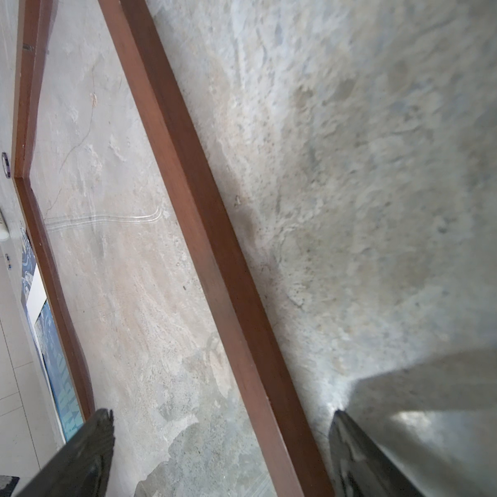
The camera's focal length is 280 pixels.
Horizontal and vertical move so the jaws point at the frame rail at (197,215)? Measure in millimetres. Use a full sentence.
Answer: In the wrist camera view, aligning the jaws with the frame rail at (197,215) takes a move of 10 mm left and 53 mm up.
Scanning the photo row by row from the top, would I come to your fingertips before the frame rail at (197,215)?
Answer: No.
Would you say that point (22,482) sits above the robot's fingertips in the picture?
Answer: No.
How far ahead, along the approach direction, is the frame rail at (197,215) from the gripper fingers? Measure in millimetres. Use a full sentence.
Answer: The gripper's remaining advance to be level with the frame rail at (197,215) is 51 mm.
